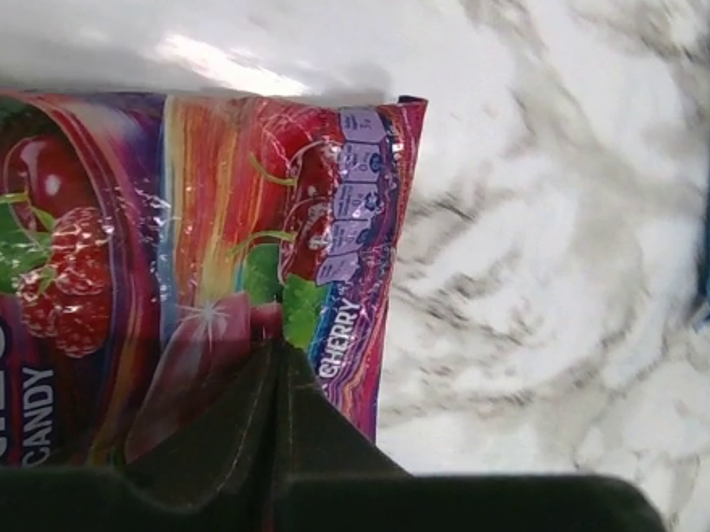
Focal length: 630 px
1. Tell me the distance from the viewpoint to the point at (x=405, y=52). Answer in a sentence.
The camera depth at the point at (x=405, y=52) is 16 centimetres.
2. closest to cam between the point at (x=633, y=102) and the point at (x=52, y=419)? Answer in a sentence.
Comparing the point at (x=633, y=102) with the point at (x=52, y=419), the nearer to the camera is the point at (x=52, y=419).
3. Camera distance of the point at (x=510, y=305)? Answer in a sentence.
From where the picture was taken, the point at (x=510, y=305) is about 21 centimetres away.
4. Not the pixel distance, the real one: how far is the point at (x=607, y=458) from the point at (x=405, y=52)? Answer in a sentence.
The point at (x=607, y=458) and the point at (x=405, y=52) sit about 20 centimetres from each other.
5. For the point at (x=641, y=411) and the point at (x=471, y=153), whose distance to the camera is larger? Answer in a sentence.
Looking at the point at (x=641, y=411) and the point at (x=471, y=153), the one further back is the point at (x=641, y=411).
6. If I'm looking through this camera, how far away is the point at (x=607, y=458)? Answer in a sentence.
The camera depth at the point at (x=607, y=458) is 28 centimetres.
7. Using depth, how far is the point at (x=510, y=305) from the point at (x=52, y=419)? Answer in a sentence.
Going straight from the point at (x=510, y=305) to the point at (x=52, y=419) covers 15 centimetres.
